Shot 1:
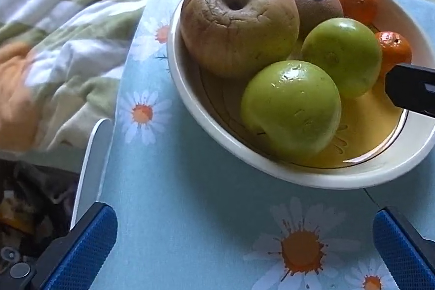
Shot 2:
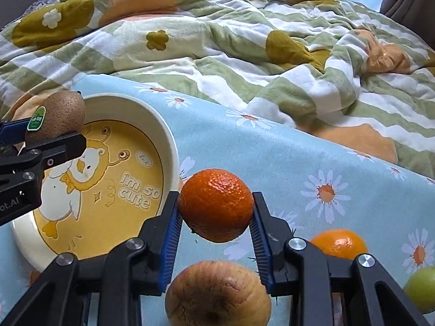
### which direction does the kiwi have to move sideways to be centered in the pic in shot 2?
right

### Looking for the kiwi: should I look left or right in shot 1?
right

